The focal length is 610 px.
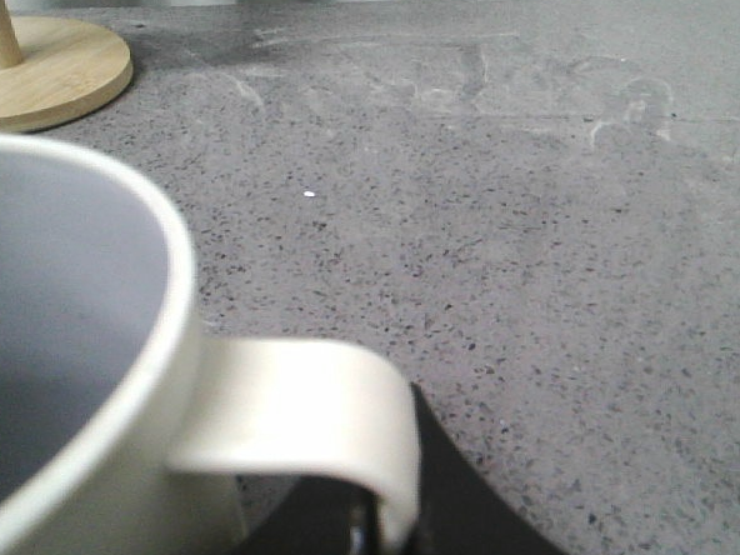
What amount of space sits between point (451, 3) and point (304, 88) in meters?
0.179

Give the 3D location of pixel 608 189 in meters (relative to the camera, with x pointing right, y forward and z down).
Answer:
(0.098, 0.251, -0.036)

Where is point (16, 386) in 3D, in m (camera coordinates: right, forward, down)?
(-0.067, 0.120, 0.021)

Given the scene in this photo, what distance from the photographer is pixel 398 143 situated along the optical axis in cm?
28.4

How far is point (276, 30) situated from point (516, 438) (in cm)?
33.1

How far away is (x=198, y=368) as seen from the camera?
0.078 metres

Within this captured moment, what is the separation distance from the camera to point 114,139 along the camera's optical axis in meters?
0.288

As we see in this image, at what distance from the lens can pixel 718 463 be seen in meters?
0.153

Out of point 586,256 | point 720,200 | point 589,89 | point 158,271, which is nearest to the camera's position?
point 158,271

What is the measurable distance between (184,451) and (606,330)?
0.151 meters

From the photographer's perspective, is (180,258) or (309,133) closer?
(180,258)

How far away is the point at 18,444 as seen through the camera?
124 millimetres

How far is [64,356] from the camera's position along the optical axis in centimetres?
11.7

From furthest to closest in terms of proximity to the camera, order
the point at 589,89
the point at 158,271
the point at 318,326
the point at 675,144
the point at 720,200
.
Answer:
the point at 589,89
the point at 675,144
the point at 720,200
the point at 318,326
the point at 158,271

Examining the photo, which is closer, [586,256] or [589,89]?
[586,256]

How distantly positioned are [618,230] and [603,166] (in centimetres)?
4.8

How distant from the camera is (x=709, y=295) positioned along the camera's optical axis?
200 millimetres

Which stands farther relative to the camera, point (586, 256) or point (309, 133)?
point (309, 133)

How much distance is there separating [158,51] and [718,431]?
1.149 feet

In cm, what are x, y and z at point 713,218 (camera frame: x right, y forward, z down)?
(13.3, 23.5, -2.3)

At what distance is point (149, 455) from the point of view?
0.219 ft

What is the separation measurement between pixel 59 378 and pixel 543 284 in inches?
5.78

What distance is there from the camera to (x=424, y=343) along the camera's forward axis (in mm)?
186
